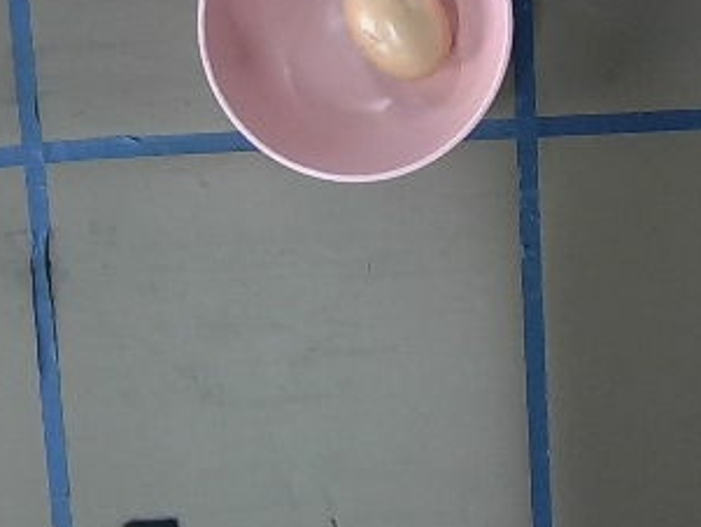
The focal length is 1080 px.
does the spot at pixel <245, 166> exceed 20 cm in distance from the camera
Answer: Yes.
